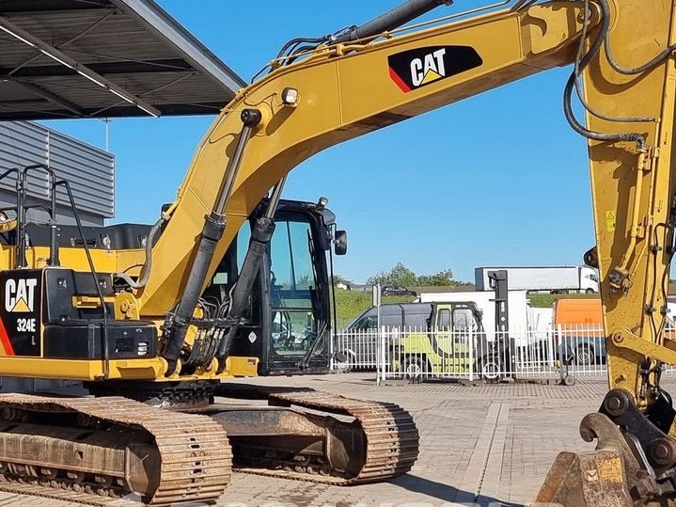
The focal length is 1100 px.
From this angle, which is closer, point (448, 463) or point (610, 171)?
point (610, 171)

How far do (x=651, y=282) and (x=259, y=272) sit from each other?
15.3 ft

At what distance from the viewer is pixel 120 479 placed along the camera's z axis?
30.8ft

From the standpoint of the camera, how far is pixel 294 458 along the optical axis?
1101 cm

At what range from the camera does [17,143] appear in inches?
824

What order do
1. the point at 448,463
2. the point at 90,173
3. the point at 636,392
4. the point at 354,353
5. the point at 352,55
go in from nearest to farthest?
1. the point at 636,392
2. the point at 352,55
3. the point at 448,463
4. the point at 90,173
5. the point at 354,353

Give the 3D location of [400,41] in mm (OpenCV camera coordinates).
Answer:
(489, -1667, 8589)

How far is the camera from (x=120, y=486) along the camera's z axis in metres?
9.50

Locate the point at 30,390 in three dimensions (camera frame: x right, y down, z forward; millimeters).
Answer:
(-4980, 2222, 17761)

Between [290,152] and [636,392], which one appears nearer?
[636,392]

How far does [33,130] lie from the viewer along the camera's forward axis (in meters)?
21.3

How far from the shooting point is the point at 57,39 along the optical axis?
588 inches

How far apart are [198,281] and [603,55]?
13.5ft

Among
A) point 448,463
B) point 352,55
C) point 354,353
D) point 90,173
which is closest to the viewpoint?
point 352,55

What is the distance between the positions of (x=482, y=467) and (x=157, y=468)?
3.76 m

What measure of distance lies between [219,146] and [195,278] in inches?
47.8

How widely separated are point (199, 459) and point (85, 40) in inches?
322

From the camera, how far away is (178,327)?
32.6 feet

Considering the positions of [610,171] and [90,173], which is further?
[90,173]

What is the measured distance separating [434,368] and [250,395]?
14.9 meters

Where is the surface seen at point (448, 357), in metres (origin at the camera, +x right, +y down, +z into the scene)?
(2.59, 2.46, 25.96)

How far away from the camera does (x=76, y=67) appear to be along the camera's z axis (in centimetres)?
1578

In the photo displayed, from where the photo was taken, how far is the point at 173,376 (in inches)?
401
